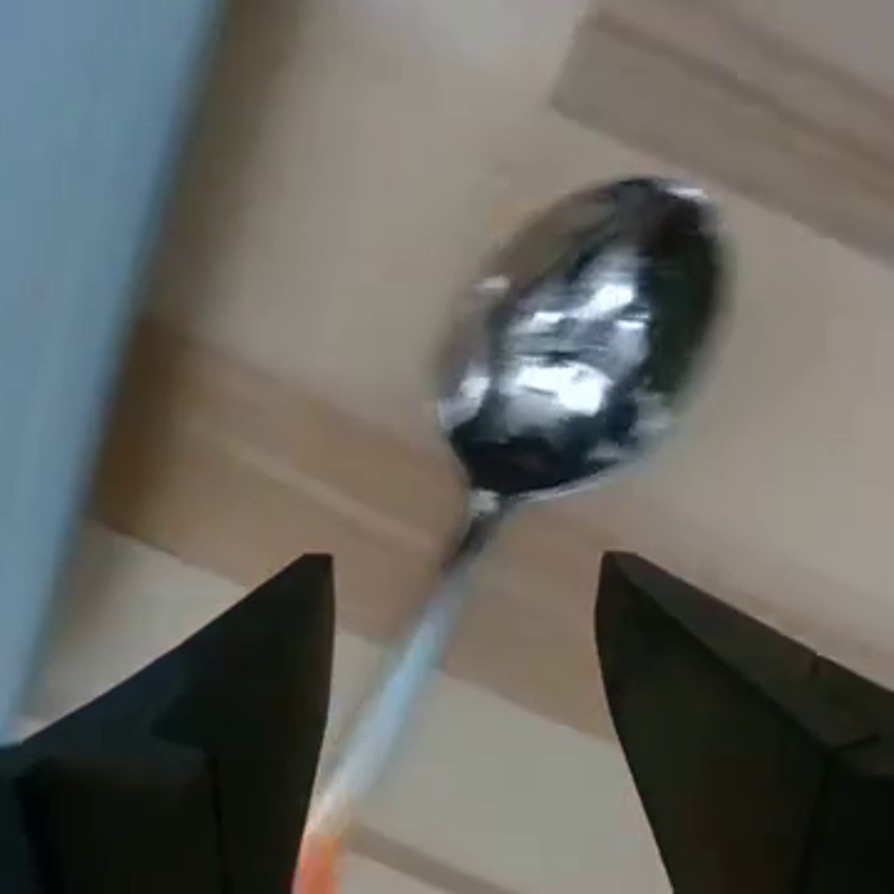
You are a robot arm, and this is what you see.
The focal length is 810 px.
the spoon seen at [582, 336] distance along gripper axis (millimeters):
26
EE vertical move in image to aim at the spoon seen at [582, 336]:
up
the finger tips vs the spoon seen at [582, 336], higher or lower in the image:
lower
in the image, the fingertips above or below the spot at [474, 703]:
above
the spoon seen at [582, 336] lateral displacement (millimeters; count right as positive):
20
